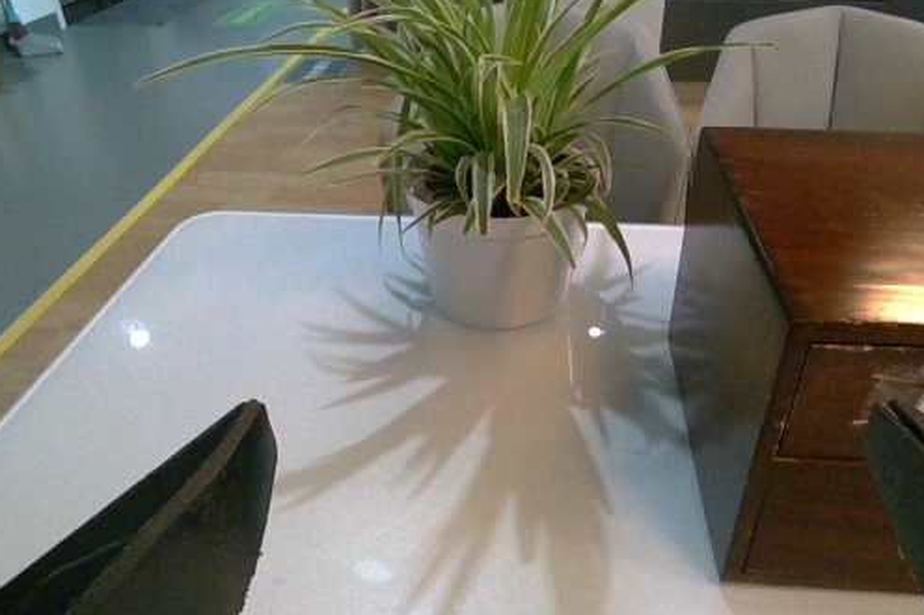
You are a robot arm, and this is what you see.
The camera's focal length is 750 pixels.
For the fingertips to be even with the drawer seen at (844, 381), the arm must advance 8.3 in.
To line the gripper up with the drawer seen at (844, 381), it needs to move 6.5 in to the right.
